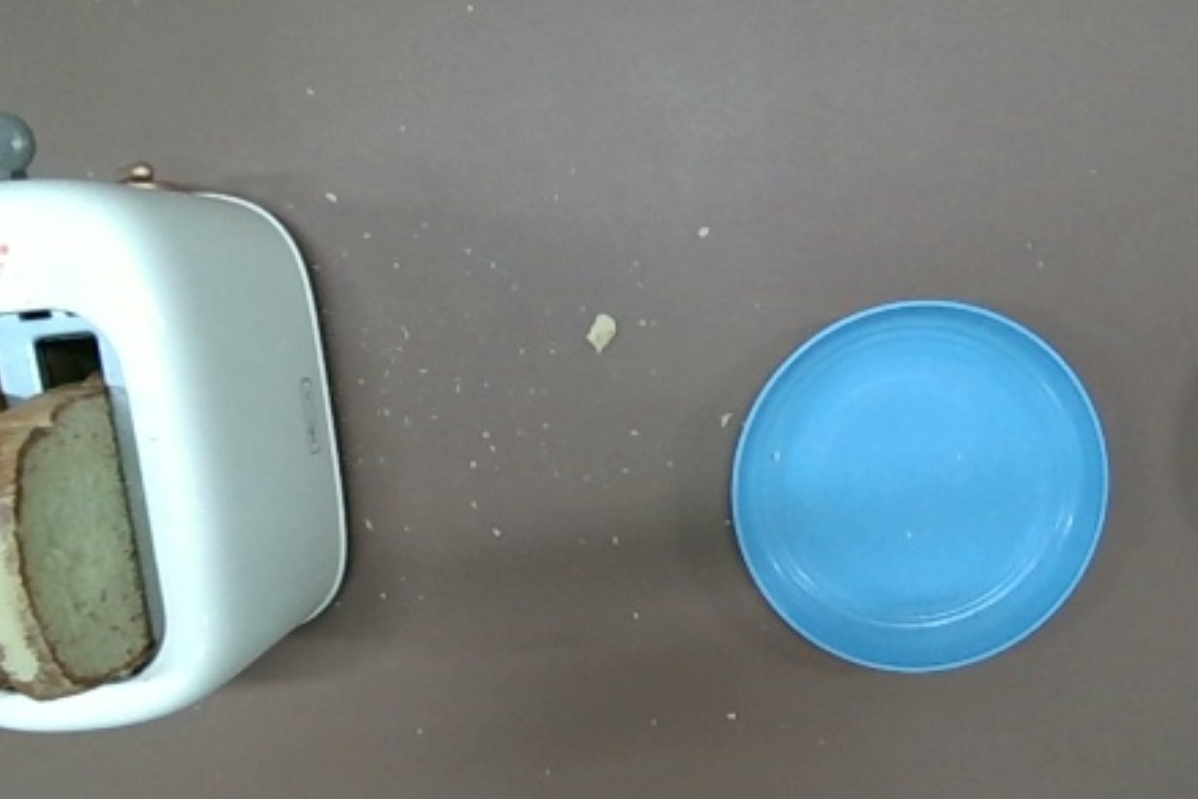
Verify: width of the blue plate > 100 mm? Answer yes or no.
Yes.
